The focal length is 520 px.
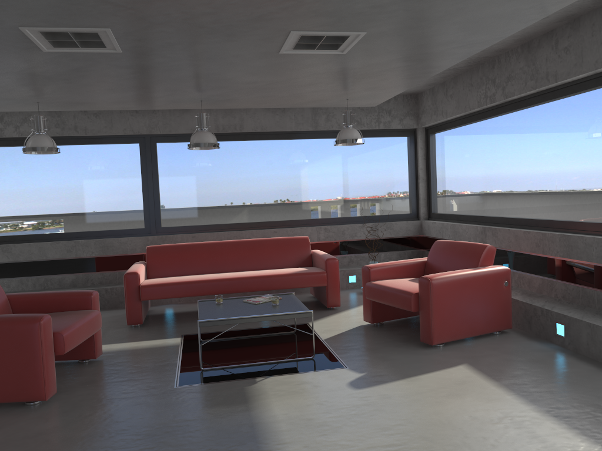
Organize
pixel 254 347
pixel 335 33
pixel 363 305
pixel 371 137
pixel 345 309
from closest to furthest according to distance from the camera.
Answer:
pixel 335 33 → pixel 254 347 → pixel 363 305 → pixel 345 309 → pixel 371 137

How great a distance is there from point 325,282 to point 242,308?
1.72 meters

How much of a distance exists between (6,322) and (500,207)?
18.0ft

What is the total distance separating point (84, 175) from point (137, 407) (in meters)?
4.78

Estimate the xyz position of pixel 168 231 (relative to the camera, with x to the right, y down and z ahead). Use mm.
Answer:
(-1985, 92, 7806)

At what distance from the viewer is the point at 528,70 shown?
5570mm

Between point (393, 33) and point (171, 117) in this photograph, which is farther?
point (171, 117)

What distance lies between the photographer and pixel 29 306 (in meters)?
4.79

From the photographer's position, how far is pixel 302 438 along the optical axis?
124 inches

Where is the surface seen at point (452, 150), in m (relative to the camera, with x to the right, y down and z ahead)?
(2.24, -1.11, 7.71)

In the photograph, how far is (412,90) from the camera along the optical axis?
796 centimetres

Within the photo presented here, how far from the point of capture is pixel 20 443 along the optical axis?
3.27 m

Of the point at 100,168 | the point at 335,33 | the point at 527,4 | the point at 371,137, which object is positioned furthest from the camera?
the point at 371,137

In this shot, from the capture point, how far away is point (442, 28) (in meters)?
3.81

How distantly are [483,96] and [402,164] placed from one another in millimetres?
2237

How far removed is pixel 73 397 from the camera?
157 inches

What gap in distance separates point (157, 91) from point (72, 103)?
1.18 m

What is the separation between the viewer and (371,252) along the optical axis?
834 cm

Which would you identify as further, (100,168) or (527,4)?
(100,168)

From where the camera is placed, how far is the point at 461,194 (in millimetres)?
7502

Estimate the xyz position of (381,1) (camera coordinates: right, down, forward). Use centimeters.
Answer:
(49, -138, 321)

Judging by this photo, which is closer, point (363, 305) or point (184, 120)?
point (363, 305)

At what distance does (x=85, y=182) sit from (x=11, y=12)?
475cm
